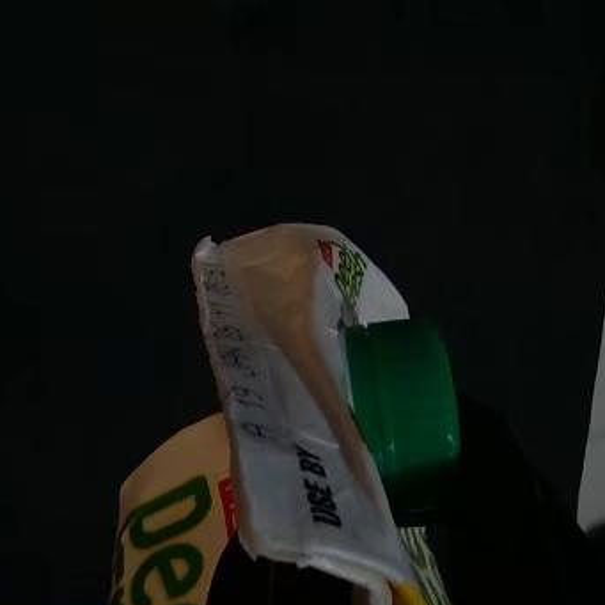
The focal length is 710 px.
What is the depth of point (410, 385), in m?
0.086
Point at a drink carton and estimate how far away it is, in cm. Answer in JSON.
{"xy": [281, 419], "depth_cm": 7.4}
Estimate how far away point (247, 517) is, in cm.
6.5
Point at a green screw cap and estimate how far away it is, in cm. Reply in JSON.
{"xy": [394, 400], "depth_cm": 8.4}
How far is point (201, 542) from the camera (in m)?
0.115
